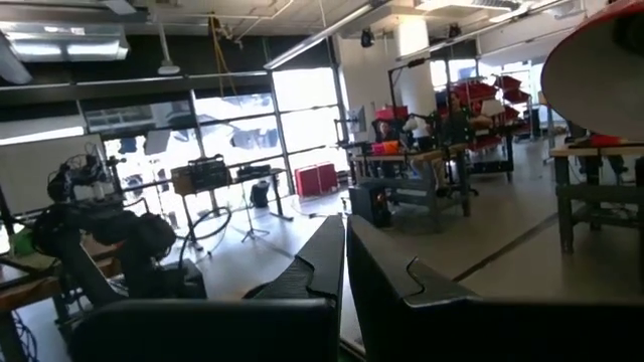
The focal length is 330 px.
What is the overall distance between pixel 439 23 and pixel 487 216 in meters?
3.462

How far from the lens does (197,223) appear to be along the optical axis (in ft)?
14.295

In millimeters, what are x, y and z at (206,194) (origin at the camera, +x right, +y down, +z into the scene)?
(-1542, 207, 4438)

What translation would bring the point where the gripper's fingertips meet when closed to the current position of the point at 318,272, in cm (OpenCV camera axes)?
(-1.1, 0.1, -4.1)

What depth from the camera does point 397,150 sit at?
390.5cm

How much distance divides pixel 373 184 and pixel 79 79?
3.771 m

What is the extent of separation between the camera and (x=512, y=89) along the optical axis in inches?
203.99

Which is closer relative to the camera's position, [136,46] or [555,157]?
[555,157]

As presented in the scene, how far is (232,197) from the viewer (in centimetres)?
462.8

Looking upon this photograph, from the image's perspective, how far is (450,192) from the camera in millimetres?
3751

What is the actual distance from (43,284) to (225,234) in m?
3.159

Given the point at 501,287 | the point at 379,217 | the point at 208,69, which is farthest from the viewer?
the point at 208,69

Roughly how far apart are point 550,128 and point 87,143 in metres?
6.543

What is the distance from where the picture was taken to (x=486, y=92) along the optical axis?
4.971m

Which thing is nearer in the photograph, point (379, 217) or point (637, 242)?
point (637, 242)

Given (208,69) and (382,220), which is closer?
(382,220)

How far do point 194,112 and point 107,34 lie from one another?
146.6cm

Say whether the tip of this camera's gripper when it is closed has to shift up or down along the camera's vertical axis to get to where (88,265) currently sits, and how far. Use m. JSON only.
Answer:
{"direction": "down", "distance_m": 0.171}

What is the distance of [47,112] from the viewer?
374.6 centimetres

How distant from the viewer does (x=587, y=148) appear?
2.198 m

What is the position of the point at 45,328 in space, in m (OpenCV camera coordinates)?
(-2.068, 1.125, 2.436)

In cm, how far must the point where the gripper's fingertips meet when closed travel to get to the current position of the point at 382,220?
385.0

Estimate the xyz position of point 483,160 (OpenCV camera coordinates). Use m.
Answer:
(2.549, -0.296, 5.076)

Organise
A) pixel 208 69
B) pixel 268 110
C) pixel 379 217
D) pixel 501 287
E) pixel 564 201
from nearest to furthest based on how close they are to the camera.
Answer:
pixel 501 287 < pixel 564 201 < pixel 379 217 < pixel 208 69 < pixel 268 110

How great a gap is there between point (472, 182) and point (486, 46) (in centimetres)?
235.9

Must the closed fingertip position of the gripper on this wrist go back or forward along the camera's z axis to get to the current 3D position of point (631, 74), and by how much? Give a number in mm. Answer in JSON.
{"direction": "forward", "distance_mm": 152}

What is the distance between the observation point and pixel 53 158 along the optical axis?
11.045 feet
